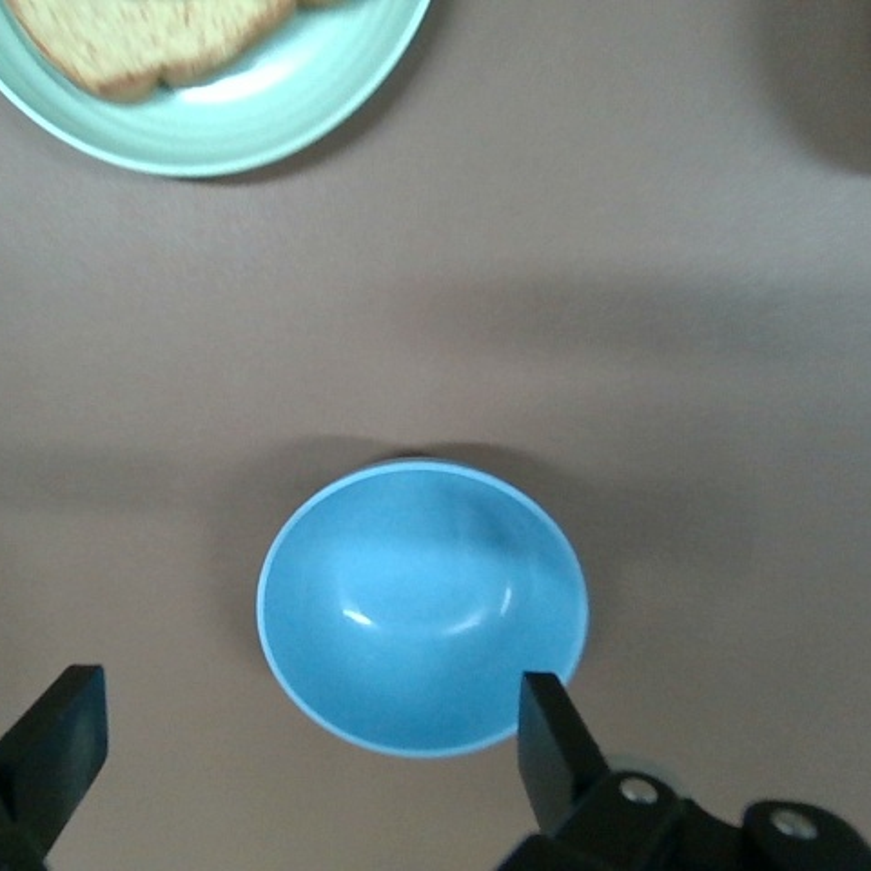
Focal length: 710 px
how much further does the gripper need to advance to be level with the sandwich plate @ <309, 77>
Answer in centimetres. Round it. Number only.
13

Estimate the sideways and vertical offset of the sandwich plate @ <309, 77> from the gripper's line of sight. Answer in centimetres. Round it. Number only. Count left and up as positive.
[1, 20]

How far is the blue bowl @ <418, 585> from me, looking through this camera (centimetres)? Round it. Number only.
34

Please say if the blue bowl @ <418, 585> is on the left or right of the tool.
right

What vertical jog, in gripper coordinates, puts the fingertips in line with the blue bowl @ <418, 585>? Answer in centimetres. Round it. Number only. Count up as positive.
-2

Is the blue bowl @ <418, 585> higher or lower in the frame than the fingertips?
higher

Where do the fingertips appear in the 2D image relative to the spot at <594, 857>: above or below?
above

